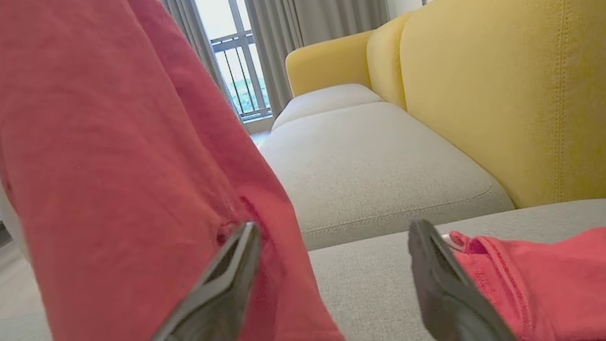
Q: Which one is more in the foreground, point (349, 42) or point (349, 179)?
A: Point (349, 179)
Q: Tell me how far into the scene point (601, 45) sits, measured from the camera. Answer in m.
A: Around 0.43 metres
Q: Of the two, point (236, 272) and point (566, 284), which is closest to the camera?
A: Point (236, 272)
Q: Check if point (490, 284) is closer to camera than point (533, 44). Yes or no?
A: Yes
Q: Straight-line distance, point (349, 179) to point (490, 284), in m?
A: Around 0.44 metres
